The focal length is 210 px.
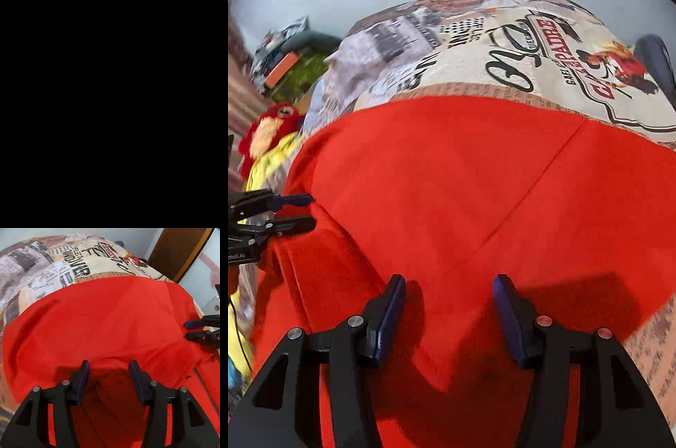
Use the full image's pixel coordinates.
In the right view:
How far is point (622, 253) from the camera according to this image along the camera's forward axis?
0.093 meters

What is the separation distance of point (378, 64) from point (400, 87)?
19.9cm

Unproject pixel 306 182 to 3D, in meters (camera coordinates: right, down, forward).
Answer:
(-0.216, -0.064, 0.256)

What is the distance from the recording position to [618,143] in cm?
11.0

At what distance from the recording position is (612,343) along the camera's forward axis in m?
0.054

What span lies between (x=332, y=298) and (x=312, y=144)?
0.869ft

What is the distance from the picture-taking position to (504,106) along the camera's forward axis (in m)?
0.141

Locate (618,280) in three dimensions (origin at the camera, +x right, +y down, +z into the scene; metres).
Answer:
(0.096, 0.031, 0.090)

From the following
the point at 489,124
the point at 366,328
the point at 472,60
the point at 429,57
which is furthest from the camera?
the point at 429,57

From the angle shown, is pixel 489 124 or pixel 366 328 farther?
pixel 489 124

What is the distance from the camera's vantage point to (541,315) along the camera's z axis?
76 millimetres

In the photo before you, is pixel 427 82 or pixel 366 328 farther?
pixel 427 82

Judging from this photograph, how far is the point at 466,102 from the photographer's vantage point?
0.152m

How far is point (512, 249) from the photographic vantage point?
0.116m

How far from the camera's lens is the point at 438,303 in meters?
0.115

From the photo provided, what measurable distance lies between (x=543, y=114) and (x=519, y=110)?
1.8cm

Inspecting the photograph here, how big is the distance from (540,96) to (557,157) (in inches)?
4.30
